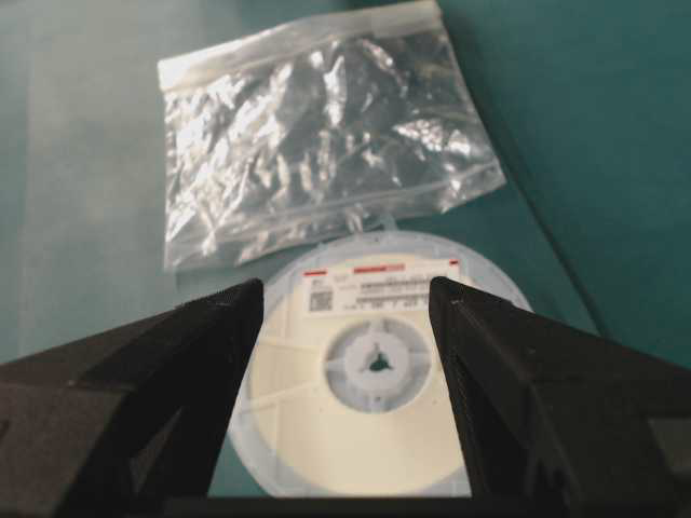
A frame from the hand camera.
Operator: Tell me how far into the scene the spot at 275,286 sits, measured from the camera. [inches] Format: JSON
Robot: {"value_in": 16.5}
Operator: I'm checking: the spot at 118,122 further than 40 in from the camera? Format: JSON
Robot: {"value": false}
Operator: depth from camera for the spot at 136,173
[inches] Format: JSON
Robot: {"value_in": 20.2}
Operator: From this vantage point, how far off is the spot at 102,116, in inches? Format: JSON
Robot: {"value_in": 21.9}
